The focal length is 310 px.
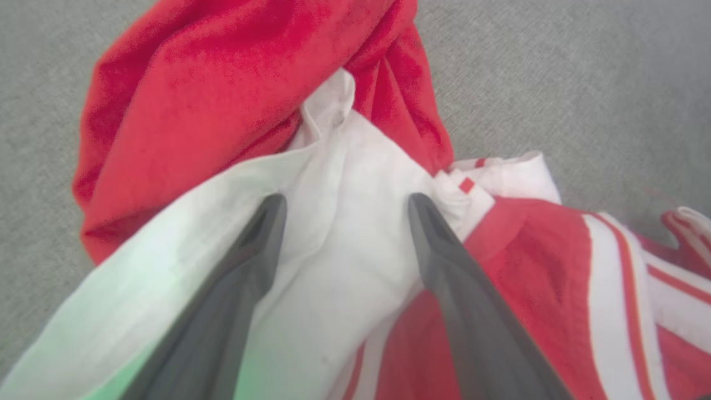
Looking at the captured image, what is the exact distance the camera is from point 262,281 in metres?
0.082

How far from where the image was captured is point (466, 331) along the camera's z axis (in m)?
0.064

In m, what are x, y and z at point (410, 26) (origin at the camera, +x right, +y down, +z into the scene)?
(0.026, -0.084, 0.144)

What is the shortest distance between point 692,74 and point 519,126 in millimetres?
161

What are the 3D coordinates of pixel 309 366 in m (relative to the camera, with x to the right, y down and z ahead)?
(-0.014, 0.053, 0.100)

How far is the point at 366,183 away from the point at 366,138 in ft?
0.055

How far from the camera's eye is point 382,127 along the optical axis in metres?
0.126

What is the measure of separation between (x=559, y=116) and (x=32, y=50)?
0.271 m

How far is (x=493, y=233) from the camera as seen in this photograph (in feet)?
0.340

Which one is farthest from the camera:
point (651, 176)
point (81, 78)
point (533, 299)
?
point (651, 176)

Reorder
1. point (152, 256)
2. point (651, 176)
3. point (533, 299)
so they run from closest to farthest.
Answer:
point (152, 256), point (533, 299), point (651, 176)

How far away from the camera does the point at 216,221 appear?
3.54 inches

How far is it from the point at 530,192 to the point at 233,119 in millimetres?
101

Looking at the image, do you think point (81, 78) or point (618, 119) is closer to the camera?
point (81, 78)

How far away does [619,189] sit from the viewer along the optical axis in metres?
0.161

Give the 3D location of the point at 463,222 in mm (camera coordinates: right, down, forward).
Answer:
(36, 7, 104)

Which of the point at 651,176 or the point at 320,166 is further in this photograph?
the point at 651,176

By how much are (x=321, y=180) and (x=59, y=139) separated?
11.9 centimetres

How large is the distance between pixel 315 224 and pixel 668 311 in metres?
0.119

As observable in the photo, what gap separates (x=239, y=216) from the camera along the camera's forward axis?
9.4 centimetres

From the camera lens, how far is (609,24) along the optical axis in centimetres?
18.7

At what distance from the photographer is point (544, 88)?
0.165 m

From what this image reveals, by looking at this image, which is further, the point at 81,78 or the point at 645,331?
the point at 81,78
